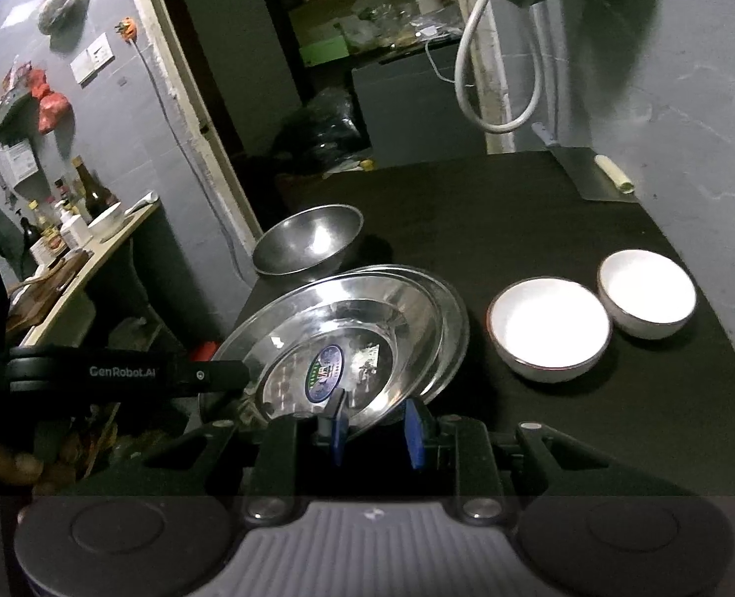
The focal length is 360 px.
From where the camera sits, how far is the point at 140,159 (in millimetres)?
871

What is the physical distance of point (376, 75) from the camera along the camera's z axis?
1011mm

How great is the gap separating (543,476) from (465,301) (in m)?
0.262

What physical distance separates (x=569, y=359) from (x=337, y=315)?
0.510 ft

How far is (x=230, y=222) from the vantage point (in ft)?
3.295

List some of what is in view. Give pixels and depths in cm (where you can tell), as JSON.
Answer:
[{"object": "grey wall", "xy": [708, 133]}, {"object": "dark table", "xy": [544, 207], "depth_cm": 39.2}, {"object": "cleaver", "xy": [589, 175], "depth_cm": 42.0}]

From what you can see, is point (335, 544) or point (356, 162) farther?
point (356, 162)

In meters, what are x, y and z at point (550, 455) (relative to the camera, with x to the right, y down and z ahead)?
(0.040, 0.034, 0.067)

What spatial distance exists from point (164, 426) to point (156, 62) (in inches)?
45.67

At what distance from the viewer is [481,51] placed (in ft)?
2.086

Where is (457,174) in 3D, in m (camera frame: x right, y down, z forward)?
(0.134, -0.186, 0.512)

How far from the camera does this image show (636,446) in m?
0.172

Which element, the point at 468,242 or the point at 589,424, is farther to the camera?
the point at 468,242

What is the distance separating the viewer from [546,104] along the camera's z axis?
24.32 inches

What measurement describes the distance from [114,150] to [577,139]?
1.202 metres

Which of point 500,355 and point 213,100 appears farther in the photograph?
point 213,100

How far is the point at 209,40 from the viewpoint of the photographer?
3.990ft

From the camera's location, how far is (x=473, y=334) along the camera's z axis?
0.285m
